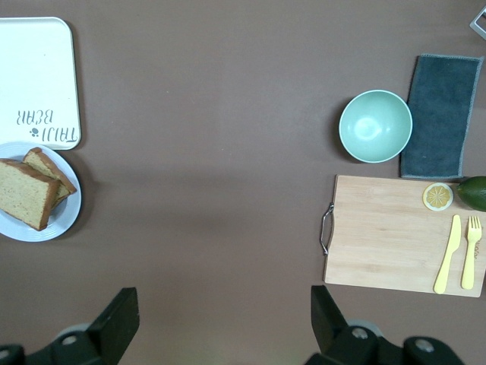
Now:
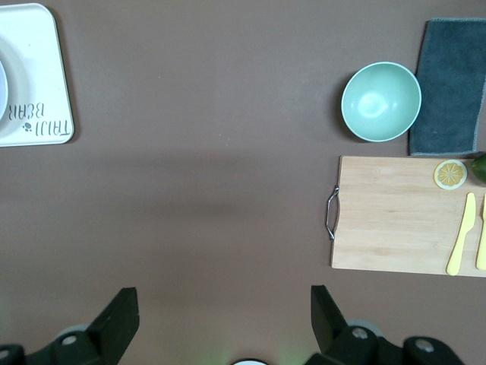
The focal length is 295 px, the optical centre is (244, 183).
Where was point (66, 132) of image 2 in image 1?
[72, 139]
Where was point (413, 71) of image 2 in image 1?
[405, 100]
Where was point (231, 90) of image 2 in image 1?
[236, 108]
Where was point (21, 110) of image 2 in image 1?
[30, 116]
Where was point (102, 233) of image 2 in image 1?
[100, 239]
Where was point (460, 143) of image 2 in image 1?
[447, 168]
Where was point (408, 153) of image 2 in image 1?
[400, 175]
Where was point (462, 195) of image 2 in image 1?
[449, 216]
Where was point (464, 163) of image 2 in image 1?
[450, 186]
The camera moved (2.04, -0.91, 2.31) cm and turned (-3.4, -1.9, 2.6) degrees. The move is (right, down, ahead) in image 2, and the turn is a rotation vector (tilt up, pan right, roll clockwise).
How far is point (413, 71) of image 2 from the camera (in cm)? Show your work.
Match in image 1: (405, 100)
Lens distortion: small
With the camera's turn undone = (405, 100) rotated by (3.4, 1.9, -2.6) degrees = (417, 71)
Parallax in x = 417 - 413 = 4 px, too small to triangulate
Depth by eye ≈ 53.6 cm
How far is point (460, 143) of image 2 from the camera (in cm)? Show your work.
Match in image 1: (447, 168)
Lens distortion: small
With the camera's turn undone = (447, 168) rotated by (3.4, 1.9, -2.6) degrees = (462, 140)
Parallax in y = 140 - 143 = -3 px, too small to triangulate
Depth by eye ≈ 55.1 cm
